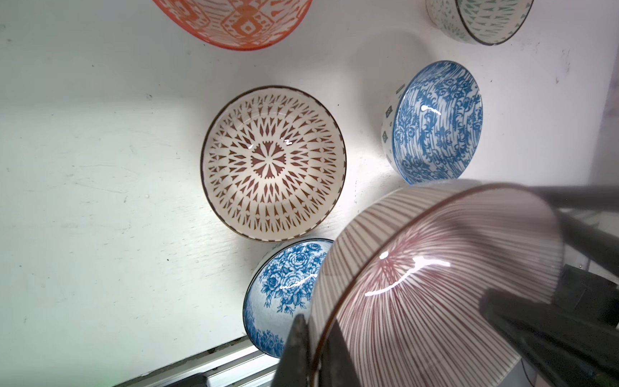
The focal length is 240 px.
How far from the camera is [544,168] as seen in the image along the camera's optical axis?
0.410 meters

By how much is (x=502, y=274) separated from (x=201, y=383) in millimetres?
300

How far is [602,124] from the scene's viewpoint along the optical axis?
44.7 centimetres

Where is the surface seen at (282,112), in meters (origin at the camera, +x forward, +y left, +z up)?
(0.199, 0.022, 0.063)

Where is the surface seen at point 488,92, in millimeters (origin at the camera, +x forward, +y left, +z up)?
(320, -247, 130)

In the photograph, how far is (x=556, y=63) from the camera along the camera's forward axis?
1.168ft

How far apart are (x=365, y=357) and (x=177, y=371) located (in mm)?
234

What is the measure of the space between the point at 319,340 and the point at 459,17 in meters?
0.266

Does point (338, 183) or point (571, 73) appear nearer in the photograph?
point (338, 183)

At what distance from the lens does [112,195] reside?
8.01 inches

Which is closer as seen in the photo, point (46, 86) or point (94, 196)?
point (46, 86)

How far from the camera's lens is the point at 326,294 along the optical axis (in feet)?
0.257

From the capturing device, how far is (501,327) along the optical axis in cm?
9.2

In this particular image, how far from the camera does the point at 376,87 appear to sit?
260 mm

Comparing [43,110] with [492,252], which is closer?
[492,252]

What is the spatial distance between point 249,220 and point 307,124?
0.090m

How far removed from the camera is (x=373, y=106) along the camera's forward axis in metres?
0.264

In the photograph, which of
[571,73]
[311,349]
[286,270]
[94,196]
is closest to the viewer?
[311,349]

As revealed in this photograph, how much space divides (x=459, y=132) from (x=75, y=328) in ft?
1.361

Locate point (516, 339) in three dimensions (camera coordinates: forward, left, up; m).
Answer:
(0.088, -0.077, -0.051)

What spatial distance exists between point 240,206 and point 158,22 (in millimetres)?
146

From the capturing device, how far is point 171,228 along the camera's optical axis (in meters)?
0.225

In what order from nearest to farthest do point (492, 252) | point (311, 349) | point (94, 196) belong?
point (311, 349) < point (492, 252) < point (94, 196)
